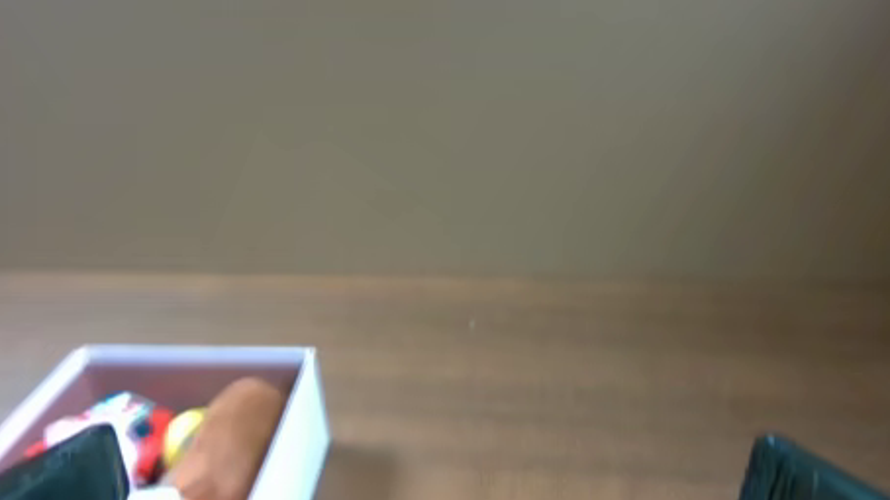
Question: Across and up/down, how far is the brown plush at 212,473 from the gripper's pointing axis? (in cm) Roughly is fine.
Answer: Left by 15 cm; down by 23 cm

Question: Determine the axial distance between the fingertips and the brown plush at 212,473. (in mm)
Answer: About 220 mm

